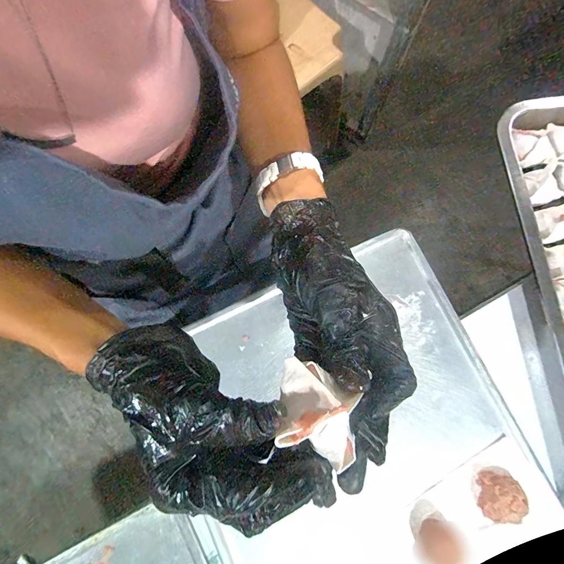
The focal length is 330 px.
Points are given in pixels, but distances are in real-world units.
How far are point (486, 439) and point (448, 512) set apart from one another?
8.4 centimetres

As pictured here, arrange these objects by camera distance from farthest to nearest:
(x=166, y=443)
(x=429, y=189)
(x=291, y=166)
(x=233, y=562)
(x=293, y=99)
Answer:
(x=429, y=189) > (x=233, y=562) > (x=293, y=99) > (x=291, y=166) > (x=166, y=443)

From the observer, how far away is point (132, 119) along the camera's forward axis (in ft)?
0.66

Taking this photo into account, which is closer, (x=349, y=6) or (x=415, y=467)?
(x=415, y=467)

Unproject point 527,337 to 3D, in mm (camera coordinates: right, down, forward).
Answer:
(283, 63, 380)

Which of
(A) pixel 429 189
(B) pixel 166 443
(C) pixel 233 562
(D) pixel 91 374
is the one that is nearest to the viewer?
(B) pixel 166 443

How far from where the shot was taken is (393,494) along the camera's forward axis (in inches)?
13.48

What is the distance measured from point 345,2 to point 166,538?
3.581 ft

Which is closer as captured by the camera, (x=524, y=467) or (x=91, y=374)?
(x=91, y=374)

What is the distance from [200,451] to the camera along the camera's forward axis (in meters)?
0.18

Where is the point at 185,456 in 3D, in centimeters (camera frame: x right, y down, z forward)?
(-5.1, 9.2, 17.5)

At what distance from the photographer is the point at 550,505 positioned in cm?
34.0

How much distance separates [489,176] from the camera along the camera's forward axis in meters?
0.84

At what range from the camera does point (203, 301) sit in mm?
351

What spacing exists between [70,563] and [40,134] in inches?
15.12

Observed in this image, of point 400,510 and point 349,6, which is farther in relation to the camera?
point 349,6

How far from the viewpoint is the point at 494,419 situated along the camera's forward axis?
13.74 inches

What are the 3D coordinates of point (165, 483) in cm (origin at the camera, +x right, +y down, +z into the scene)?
(-6.0, 10.4, 17.1)

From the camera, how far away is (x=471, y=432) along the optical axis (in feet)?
1.15

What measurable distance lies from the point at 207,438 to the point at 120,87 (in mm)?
200

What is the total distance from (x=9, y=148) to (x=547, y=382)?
0.51 m

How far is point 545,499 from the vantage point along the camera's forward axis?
34.0 centimetres

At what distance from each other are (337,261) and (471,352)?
0.811 ft
